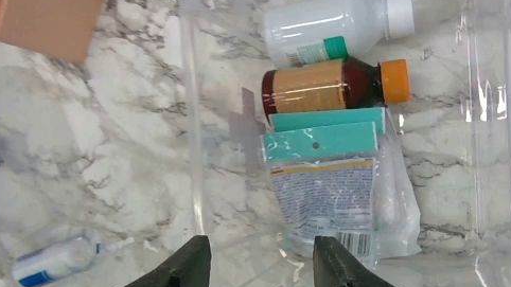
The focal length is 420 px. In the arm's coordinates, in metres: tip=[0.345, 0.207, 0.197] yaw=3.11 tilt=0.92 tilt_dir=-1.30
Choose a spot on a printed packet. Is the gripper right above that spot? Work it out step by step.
Printed packet: at (331, 195)
Spot straight below the gripper: (341, 214)
Gap right in the image ≈ -0.007 m
Gap up in the image ≈ 0.013 m
Image right, in the arm's axes = (cos(yaw), sin(yaw)) = (cos(3.11), sin(3.11)) = (-1.000, 0.032)
Image up, in the arm's axes = (-sin(yaw), cos(yaw)) = (-0.032, -1.000)
Move = gap right × image right + gap up × image up = -0.007 × (-1.000, 0.032) + 0.013 × (-0.032, -1.000) = (0.007, -0.013) m
Target = tip + move = (0.345, 0.207) + (0.007, -0.013) = (0.352, 0.194) m
Length of the move = √(0.007² + (-0.013)²) = 0.015 m
Lined up (within 0.02 m)? 0.015 < 0.02, so yes
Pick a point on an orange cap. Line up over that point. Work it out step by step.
Orange cap: at (395, 82)
Spot straight below the gripper: (341, 214)
Gap right in the image ≈ 0.034 m
Gap up in the image ≈ 0.086 m
Image right, in the arm's axes = (cos(yaw), sin(yaw)) = (cos(3.11), sin(3.11)) = (-1.000, 0.032)
Image up, in the arm's axes = (-sin(yaw), cos(yaw)) = (-0.032, -1.000)
Move = gap right × image right + gap up × image up = 0.034 × (-1.000, 0.032) + 0.086 × (-0.032, -1.000) = (-0.037, -0.085) m
Target = tip + move = (0.345, 0.207) + (-0.037, -0.085) = (0.308, 0.122) m
Length of the move = √((-0.037)² + (-0.085)²) = 0.093 m
Lined up already (within 0.02 m)? 0.093 ≥ 0.02, so no
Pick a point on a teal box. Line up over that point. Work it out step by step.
Teal box: at (323, 131)
Spot straight below the gripper: (341, 214)
Gap right in the image ≈ -0.013 m
Gap up in the image ≈ 0.056 m
Image right, in the arm's axes = (cos(yaw), sin(yaw)) = (cos(3.11), sin(3.11)) = (-1.000, 0.032)
Image up, in the arm's axes = (-sin(yaw), cos(yaw)) = (-0.032, -1.000)
Move = gap right × image right + gap up × image up = -0.013 × (-1.000, 0.032) + 0.056 × (-0.032, -1.000) = (0.011, -0.056) m
Target = tip + move = (0.345, 0.207) + (0.011, -0.056) = (0.356, 0.151) m
Length of the move = √(0.011² + (-0.056)²) = 0.057 m
Lined up already (within 0.02 m)? 0.057 ≥ 0.02, so no
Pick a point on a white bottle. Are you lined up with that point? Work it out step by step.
White bottle: at (332, 24)
Spot straight below the gripper: (341, 214)
Gap right in the image ≈ -0.005 m
Gap up in the image ≈ 0.125 m
Image right, in the arm's axes = (cos(yaw), sin(yaw)) = (cos(3.11), sin(3.11)) = (-1.000, 0.032)
Image up, in the arm's axes = (-sin(yaw), cos(yaw)) = (-0.032, -1.000)
Move = gap right × image right + gap up × image up = -0.005 × (-1.000, 0.032) + 0.125 × (-0.032, -1.000) = (0.001, -0.125) m
Target = tip + move = (0.345, 0.207) + (0.001, -0.125) = (0.346, 0.082) m
Length of the move = √(0.001² + (-0.125)²) = 0.125 m
Lined up (within 0.02 m)? 0.125 ≥ 0.02, so no
